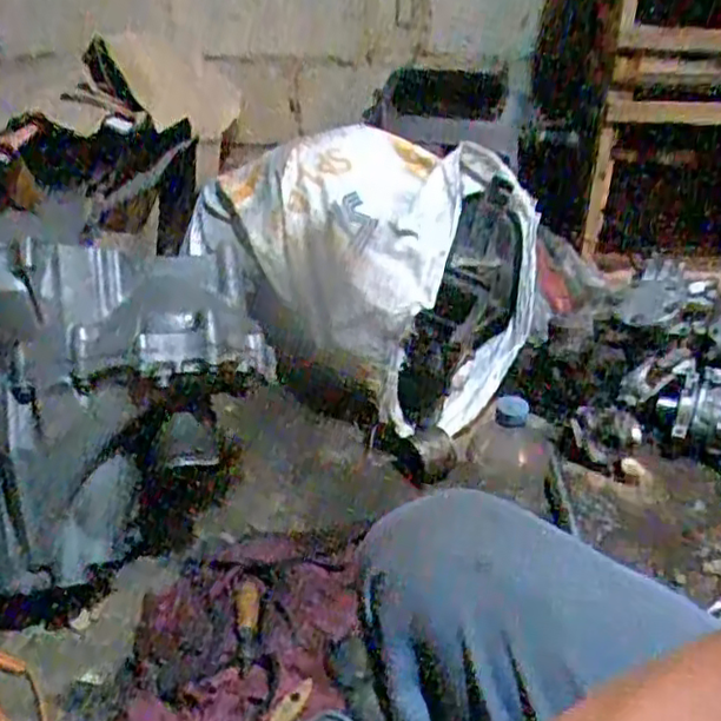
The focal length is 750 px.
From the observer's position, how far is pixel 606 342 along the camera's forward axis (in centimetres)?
112.3

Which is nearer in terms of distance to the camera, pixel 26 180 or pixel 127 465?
pixel 127 465

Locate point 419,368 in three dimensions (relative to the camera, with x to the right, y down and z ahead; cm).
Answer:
(8.7, 1.1, 109.4)

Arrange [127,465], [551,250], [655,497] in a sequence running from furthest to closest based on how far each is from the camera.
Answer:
[551,250], [655,497], [127,465]

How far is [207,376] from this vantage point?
819 mm

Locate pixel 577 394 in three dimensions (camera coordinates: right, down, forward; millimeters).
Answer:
(325, 50, 1116)

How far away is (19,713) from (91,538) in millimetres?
191

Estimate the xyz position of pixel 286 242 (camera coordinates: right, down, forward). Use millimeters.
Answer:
(-115, -185, 1168)

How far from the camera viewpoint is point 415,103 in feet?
4.14

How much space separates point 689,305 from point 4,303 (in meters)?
0.93

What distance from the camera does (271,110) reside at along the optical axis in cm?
139.5

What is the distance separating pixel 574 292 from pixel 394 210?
1.154ft

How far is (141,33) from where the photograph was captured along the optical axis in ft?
4.49

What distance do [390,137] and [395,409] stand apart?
17.06 inches

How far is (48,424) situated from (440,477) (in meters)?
0.54

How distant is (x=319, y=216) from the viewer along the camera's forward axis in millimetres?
1144

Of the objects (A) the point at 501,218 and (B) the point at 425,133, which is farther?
(B) the point at 425,133

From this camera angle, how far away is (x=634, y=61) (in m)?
1.00

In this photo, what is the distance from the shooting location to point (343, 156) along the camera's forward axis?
45.45 inches

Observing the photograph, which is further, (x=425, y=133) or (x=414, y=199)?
(x=425, y=133)

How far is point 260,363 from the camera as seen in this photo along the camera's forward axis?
0.86 metres

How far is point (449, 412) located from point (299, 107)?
0.63 meters

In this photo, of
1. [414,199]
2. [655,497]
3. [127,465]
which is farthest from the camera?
[414,199]
